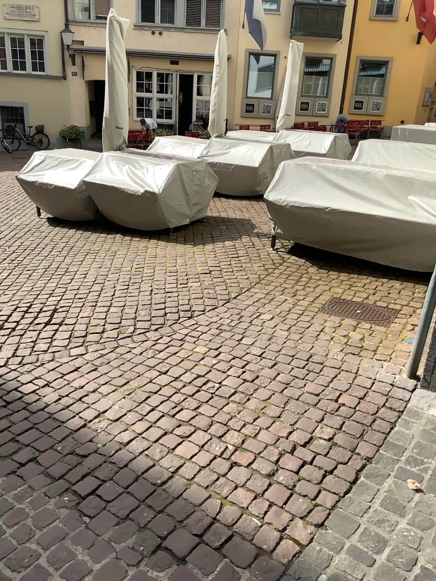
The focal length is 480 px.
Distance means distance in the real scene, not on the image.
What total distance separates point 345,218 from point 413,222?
0.62 m

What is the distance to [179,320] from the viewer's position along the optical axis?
3.86 m

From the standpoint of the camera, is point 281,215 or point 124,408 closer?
point 124,408

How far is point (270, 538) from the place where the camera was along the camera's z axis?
1865 millimetres

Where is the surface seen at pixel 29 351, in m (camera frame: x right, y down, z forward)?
(-1.32, 0.48, 3.39)

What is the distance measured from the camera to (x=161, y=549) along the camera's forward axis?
1815mm

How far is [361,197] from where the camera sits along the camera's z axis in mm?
4668

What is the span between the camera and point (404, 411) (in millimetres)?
2635

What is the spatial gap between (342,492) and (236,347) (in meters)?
1.45

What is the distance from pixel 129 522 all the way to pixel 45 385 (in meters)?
1.28

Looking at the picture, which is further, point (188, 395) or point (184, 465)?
point (188, 395)

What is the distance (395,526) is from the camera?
192 centimetres

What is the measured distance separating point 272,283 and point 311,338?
1118mm

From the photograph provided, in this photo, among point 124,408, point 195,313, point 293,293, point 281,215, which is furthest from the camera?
point 281,215

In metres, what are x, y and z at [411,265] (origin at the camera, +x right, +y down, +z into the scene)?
(1.77, -0.17, 4.41)

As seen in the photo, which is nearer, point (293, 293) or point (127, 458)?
point (127, 458)

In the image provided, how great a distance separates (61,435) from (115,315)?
1578 mm

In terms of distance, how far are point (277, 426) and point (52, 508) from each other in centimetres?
114

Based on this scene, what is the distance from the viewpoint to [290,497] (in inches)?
81.1

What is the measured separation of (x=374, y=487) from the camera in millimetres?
2113

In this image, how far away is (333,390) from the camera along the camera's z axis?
284 centimetres

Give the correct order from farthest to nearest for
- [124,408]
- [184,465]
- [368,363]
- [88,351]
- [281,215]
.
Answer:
1. [281,215]
2. [88,351]
3. [368,363]
4. [124,408]
5. [184,465]

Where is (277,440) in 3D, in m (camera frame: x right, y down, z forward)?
(0.30, 0.78, 2.42)
